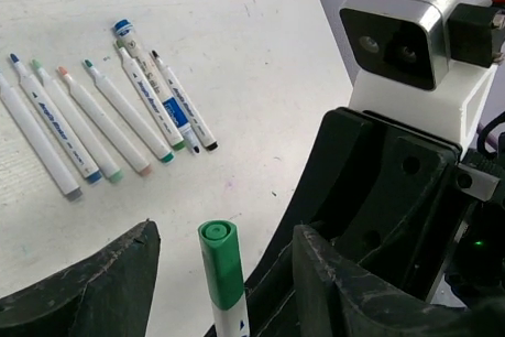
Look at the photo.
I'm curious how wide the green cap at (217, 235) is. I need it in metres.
Best guess: 0.011 m.
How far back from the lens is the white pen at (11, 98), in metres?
Looks like 0.311 m.
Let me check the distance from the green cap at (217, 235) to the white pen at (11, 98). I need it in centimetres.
Best guess: 25.0 cm.
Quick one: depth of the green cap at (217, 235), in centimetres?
It's 13.4 cm away.
